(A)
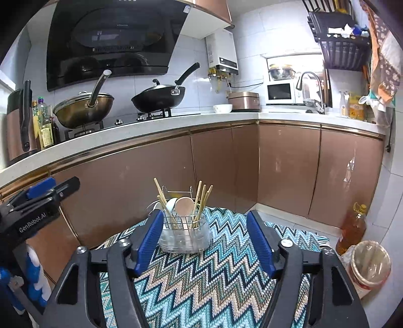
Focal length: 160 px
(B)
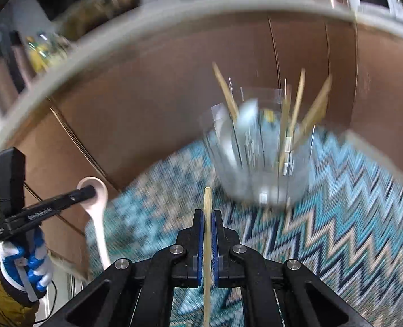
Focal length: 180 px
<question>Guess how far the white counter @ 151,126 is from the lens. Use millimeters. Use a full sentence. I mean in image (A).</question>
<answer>The camera depth at the white counter @ 151,126 is 504 mm.</answer>
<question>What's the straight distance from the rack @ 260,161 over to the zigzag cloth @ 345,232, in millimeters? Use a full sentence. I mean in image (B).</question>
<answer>The straight-line distance between the rack @ 260,161 and the zigzag cloth @ 345,232 is 176 mm.</answer>
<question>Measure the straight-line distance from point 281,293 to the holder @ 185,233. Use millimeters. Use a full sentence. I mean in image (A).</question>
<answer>In the real scene, point 281,293 and the holder @ 185,233 are separated by 322 mm, point to point.</answer>
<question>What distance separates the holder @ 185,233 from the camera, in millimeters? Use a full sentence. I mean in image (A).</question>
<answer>The holder @ 185,233 lies at roughly 341 mm from the camera.</answer>
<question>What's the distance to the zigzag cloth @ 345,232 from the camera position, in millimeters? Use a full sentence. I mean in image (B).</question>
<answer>From the lens, the zigzag cloth @ 345,232 is about 176 mm away.</answer>
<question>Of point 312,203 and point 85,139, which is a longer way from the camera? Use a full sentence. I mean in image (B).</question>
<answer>Of point 312,203 and point 85,139, the one sitting further away is point 85,139.</answer>
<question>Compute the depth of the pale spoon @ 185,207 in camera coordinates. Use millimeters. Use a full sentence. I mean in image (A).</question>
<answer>From where the picture was taken, the pale spoon @ 185,207 is about 358 mm away.</answer>
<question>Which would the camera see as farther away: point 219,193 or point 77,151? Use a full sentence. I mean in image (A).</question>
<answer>Of point 219,193 and point 77,151, the camera is farther from point 219,193.</answer>
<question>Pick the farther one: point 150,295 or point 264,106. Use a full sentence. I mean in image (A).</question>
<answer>Checking point 150,295 against point 264,106, the farther from the camera turns out to be point 264,106.</answer>
